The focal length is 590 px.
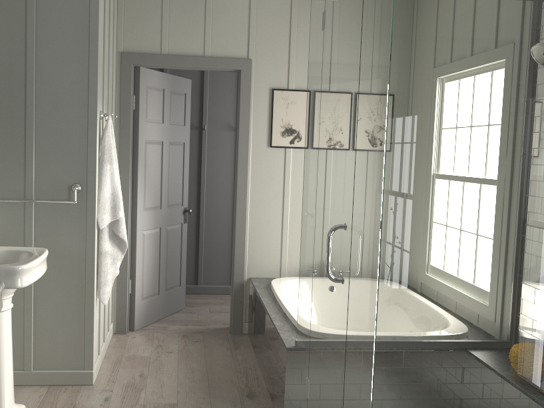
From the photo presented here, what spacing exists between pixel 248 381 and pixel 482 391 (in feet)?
6.89

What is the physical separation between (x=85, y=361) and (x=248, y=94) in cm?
229

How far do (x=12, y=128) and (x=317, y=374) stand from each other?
225 centimetres

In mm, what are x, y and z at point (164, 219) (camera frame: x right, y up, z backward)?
(-919, -137, -5000)

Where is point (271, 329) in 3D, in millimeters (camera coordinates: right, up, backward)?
(-7, -764, -3609)

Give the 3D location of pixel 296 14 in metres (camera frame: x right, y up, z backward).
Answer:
(0.19, 1.49, -4.60)

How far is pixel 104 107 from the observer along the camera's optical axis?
3.75 meters

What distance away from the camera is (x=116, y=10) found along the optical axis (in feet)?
14.2

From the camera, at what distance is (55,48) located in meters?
3.40

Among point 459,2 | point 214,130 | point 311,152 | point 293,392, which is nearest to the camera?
point 459,2

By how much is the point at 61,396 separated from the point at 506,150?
2818mm

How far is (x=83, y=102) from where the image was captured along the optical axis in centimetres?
345

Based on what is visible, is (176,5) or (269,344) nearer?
(269,344)

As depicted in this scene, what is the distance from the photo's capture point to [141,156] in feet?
15.1

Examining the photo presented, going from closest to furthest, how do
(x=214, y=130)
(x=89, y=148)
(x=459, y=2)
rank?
(x=459, y=2) → (x=89, y=148) → (x=214, y=130)

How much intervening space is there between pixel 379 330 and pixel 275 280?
2.66 m

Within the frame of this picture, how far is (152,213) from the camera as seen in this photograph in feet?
15.8

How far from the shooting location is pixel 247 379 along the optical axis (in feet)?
12.6

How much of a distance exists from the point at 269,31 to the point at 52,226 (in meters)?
2.26

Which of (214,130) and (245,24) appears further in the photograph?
(214,130)

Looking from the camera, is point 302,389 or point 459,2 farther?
point 302,389

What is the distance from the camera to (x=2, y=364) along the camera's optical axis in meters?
2.94

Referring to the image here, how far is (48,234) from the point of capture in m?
3.49
